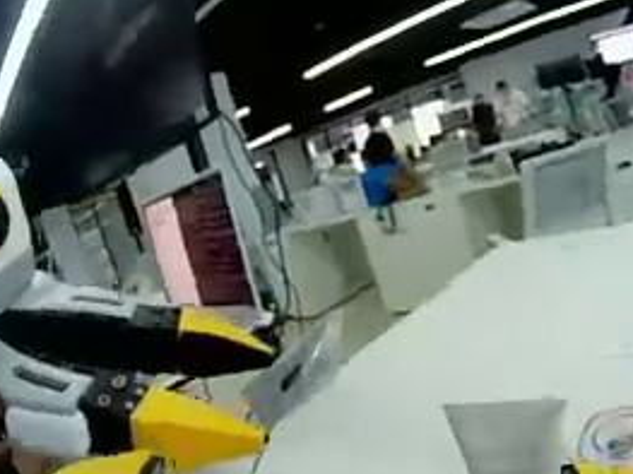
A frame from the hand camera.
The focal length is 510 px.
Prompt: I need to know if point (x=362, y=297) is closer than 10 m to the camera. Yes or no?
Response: yes

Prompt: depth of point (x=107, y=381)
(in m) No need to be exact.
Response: about 0.18 m

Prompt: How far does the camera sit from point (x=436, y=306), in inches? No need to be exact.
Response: about 39 in

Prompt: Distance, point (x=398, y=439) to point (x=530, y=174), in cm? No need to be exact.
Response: about 145 cm

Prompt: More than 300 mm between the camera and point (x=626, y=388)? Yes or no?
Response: yes

